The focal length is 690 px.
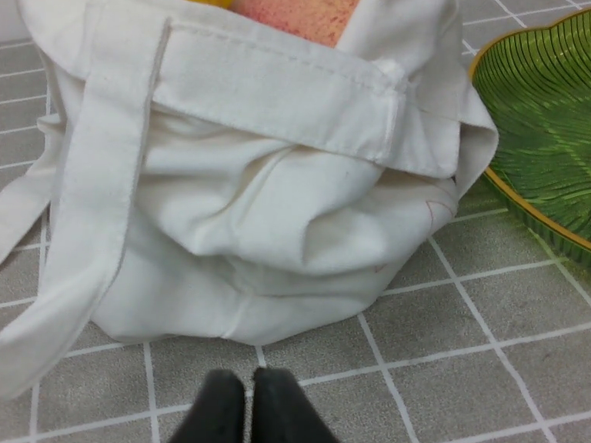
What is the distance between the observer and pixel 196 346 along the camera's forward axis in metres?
0.315

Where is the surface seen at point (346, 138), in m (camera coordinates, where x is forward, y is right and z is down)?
(0.228, 0.016, -0.027)

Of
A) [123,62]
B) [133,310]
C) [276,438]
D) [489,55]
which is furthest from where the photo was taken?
[489,55]

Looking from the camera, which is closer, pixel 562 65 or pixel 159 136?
pixel 159 136

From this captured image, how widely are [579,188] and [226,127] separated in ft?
0.762

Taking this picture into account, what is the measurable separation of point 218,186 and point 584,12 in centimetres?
31.0

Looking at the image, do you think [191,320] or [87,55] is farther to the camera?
[191,320]

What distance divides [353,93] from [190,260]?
90 mm

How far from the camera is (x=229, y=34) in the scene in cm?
20.9

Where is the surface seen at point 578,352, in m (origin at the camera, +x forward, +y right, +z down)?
(0.313, 0.122, 0.057)

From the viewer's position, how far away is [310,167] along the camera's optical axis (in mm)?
227

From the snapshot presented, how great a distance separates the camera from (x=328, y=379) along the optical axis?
0.986ft

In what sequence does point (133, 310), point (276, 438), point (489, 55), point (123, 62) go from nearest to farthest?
point (276, 438), point (123, 62), point (133, 310), point (489, 55)

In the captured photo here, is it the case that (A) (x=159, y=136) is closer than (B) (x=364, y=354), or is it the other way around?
(A) (x=159, y=136)

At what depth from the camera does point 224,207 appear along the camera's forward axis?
0.231 meters

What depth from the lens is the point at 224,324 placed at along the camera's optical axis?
276 millimetres

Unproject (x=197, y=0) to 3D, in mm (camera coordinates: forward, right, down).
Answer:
(230, -32, -73)

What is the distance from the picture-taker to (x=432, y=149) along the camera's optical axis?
0.263m

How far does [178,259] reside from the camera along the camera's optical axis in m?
0.261

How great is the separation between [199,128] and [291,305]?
0.308 ft

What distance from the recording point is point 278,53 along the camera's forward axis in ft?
0.704

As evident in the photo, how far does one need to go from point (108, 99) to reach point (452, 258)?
20.7cm

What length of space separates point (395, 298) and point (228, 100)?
15.7cm
